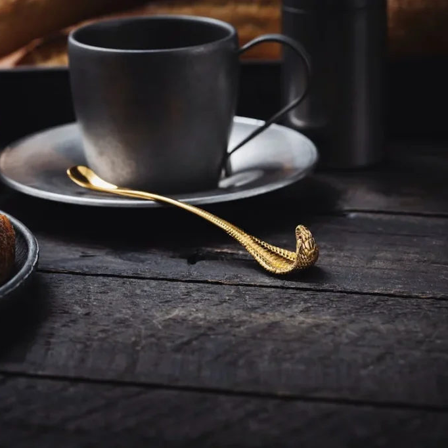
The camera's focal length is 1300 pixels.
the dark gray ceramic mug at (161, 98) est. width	79 mm.
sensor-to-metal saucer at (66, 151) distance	652 mm.
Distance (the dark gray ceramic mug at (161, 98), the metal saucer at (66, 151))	96 mm.
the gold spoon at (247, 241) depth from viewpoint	545 mm.
